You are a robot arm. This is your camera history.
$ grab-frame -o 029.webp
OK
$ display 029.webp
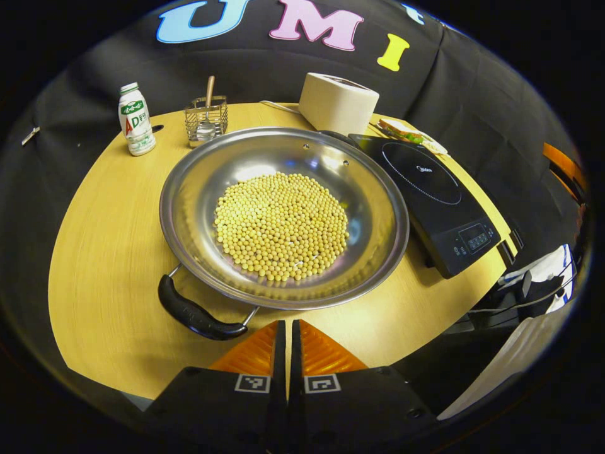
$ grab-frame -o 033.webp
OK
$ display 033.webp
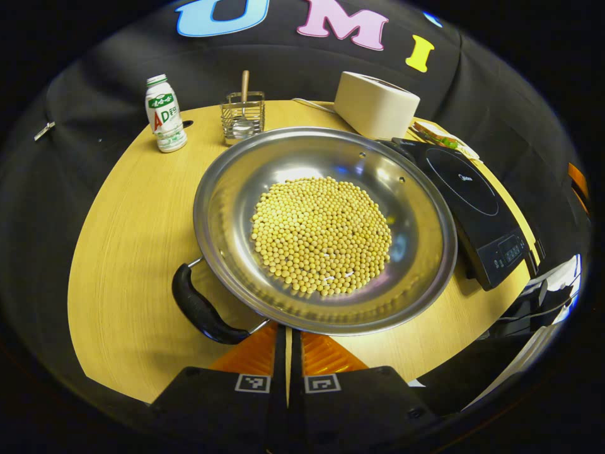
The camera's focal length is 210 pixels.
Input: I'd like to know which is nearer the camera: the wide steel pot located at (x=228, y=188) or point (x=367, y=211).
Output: the wide steel pot located at (x=228, y=188)
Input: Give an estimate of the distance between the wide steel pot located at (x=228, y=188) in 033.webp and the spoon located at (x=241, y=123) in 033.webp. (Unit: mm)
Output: 207 mm
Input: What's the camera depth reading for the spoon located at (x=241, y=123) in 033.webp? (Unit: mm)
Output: 310 mm
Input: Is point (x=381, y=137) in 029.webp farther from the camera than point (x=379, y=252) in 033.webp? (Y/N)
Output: Y
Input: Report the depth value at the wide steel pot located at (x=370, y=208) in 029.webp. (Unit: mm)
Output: 261 mm
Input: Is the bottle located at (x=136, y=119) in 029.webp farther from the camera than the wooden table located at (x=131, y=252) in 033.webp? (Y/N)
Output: Y
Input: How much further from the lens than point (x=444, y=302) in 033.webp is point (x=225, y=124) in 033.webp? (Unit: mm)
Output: 93 mm
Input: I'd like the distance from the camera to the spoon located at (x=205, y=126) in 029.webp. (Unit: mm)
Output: 316 mm
